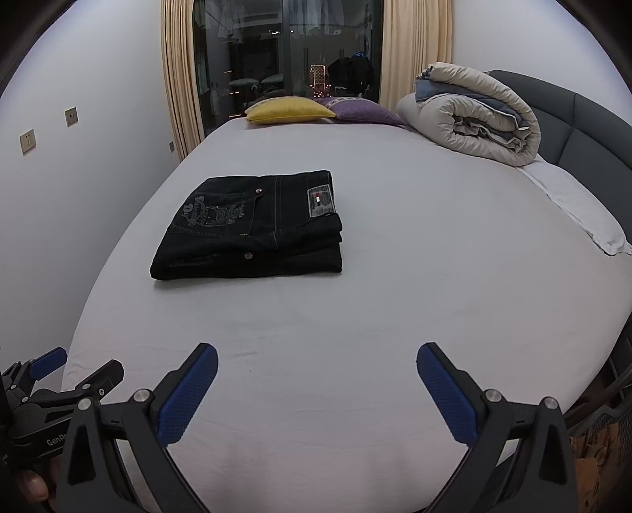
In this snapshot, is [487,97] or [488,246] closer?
[488,246]

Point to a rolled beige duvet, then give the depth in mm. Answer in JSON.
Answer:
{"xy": [474, 126], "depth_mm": 727}

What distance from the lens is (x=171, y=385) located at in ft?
0.24

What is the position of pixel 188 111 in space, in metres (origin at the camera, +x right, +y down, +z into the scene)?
(-1.122, -1.419, 1.577)

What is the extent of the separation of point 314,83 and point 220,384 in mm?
3013

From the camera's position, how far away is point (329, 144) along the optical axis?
69.0 cm

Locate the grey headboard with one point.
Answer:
[572,130]

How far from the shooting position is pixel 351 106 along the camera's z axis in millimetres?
1020

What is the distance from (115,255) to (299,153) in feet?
1.68

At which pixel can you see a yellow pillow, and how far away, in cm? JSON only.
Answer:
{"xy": [288, 110], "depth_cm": 91.5}

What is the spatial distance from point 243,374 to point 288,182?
320 millimetres

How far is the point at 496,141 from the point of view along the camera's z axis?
729 mm

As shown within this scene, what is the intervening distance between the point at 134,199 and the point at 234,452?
1.79 m

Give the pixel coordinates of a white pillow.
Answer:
[577, 205]

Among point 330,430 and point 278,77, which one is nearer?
point 330,430

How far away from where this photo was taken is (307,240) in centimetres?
28.9

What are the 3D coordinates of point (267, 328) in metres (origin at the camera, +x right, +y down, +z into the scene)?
(-0.048, 0.056, 0.238)

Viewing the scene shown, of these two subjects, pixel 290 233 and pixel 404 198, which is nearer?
pixel 290 233

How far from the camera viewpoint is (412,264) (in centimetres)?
30.4

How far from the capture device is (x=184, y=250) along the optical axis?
0.885 ft

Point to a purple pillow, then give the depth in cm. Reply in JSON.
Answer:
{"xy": [363, 113], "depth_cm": 103.0}

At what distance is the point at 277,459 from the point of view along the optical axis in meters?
0.15
